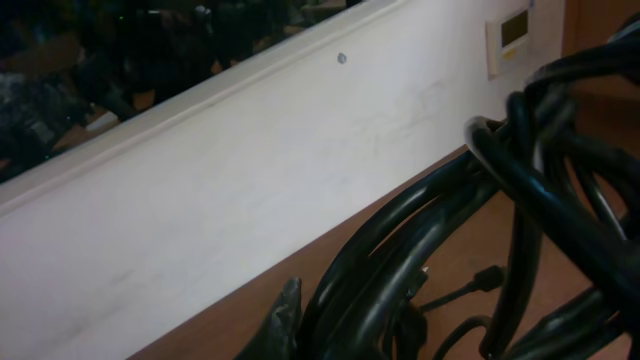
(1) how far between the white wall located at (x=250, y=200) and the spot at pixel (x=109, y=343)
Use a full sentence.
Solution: The spot at pixel (x=109, y=343) lies at a distance from the white wall located at (x=250, y=200) of about 38.2 centimeters.
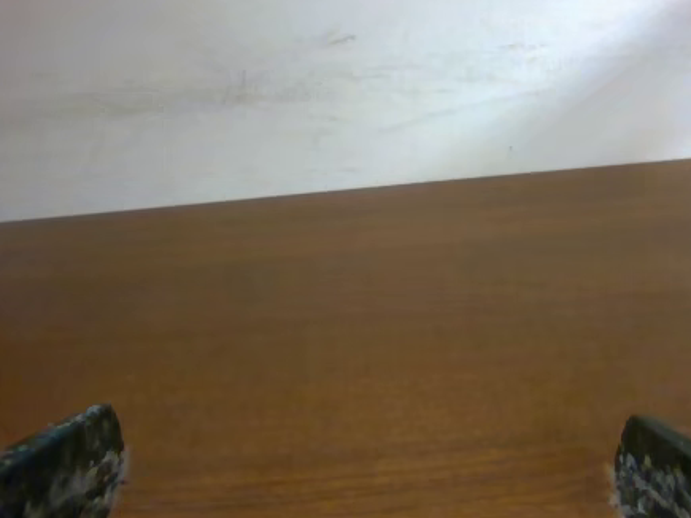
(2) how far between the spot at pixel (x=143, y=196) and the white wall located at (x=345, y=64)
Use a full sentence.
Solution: The white wall located at (x=345, y=64) lies at a distance from the spot at pixel (x=143, y=196) of about 30.0 centimeters.
